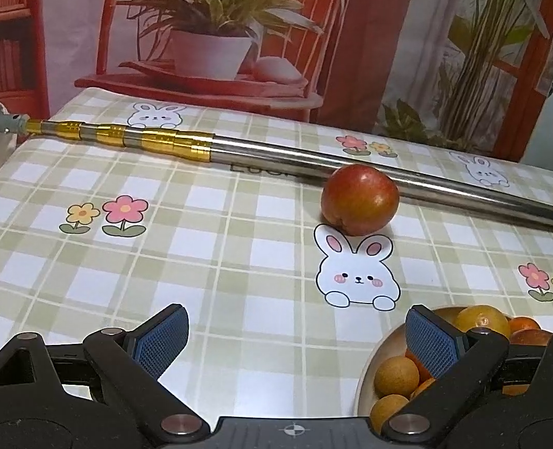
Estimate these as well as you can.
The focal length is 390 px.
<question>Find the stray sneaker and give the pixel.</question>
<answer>The camera can't see the stray sneaker from here.</answer>
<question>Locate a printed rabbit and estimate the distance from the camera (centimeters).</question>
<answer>[357, 269], 31 cm</answer>
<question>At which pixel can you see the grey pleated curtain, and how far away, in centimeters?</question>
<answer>I can't spot any grey pleated curtain.</answer>
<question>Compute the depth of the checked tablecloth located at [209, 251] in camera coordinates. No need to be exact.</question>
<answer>31 cm</answer>
